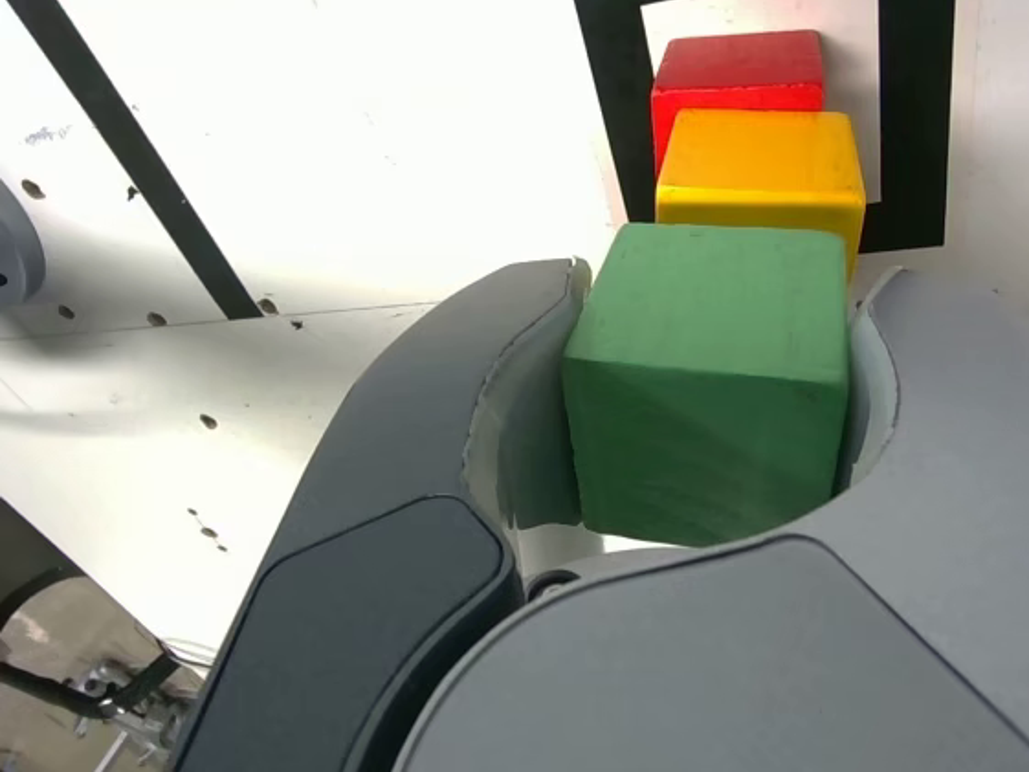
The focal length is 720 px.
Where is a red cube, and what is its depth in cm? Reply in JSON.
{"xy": [738, 70], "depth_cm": 17.6}
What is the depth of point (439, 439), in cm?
8.1
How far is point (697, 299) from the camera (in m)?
0.105
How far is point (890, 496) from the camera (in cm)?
6.4
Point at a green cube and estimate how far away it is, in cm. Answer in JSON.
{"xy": [710, 380], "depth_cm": 9.4}
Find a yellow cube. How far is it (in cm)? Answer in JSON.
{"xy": [762, 167], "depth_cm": 14.6}
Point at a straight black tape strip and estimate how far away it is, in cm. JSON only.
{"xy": [120, 132], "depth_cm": 26.4}
